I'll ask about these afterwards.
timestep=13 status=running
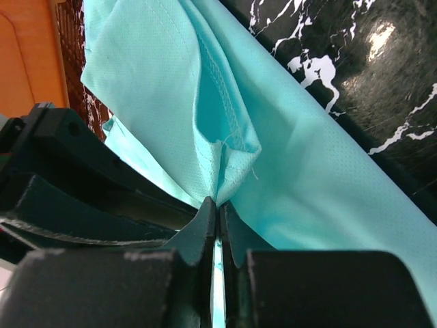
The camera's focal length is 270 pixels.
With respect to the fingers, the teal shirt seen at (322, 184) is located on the right.
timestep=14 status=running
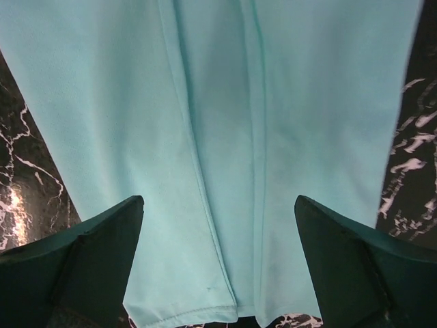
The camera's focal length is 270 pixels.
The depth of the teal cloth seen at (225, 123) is 6.9 inches.
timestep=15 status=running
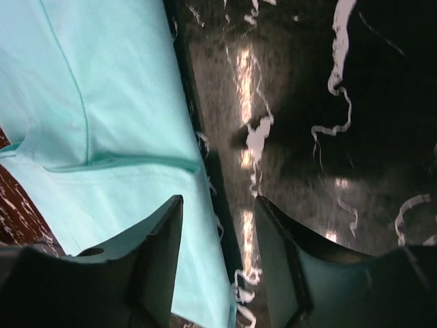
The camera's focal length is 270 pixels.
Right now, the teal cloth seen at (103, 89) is 4.2 inches from the gripper tips.
